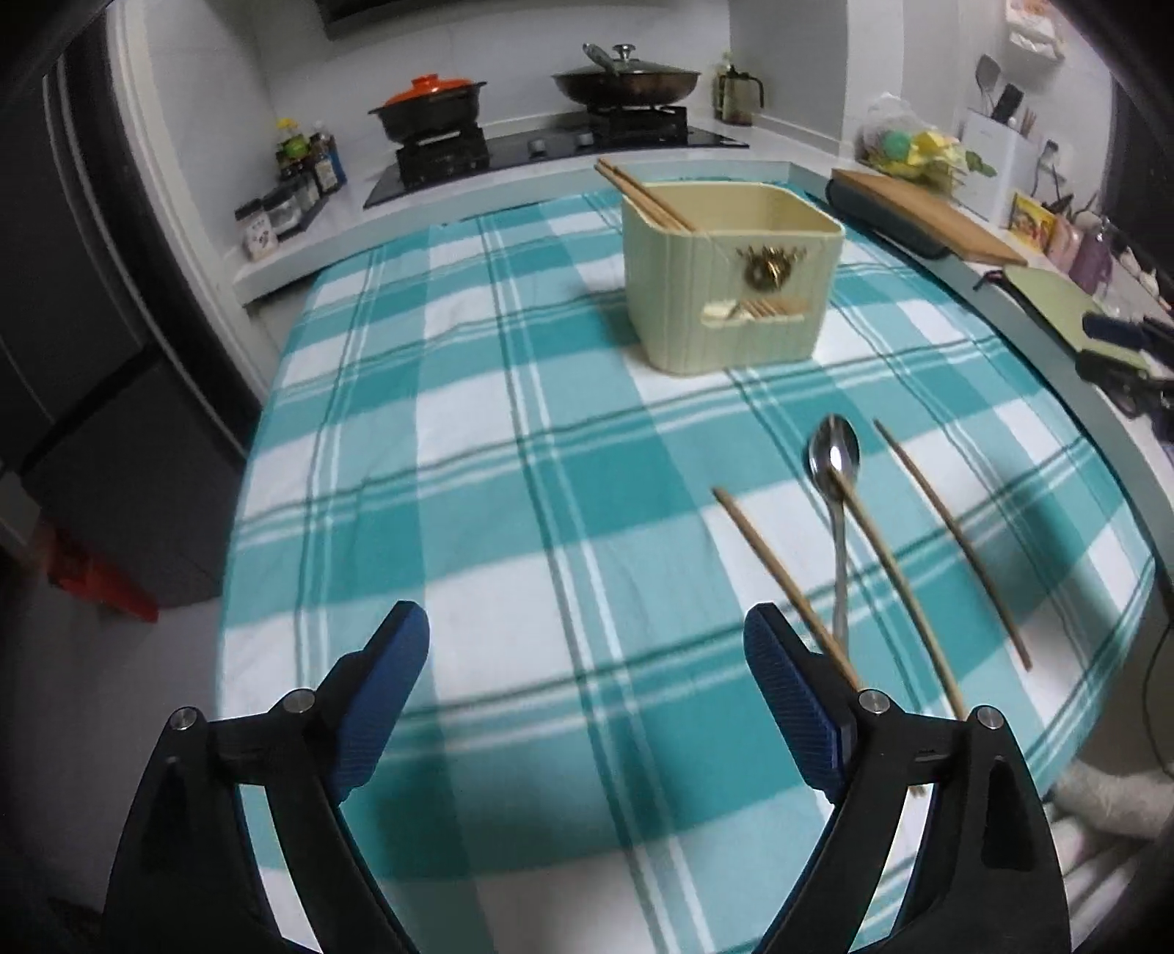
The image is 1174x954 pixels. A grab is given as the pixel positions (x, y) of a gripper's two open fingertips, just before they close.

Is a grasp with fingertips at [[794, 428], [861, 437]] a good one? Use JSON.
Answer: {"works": true}

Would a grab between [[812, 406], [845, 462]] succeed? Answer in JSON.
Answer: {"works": false, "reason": "finger_hits_object"}

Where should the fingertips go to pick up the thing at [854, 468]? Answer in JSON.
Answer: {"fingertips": [[785, 448], [877, 467]]}

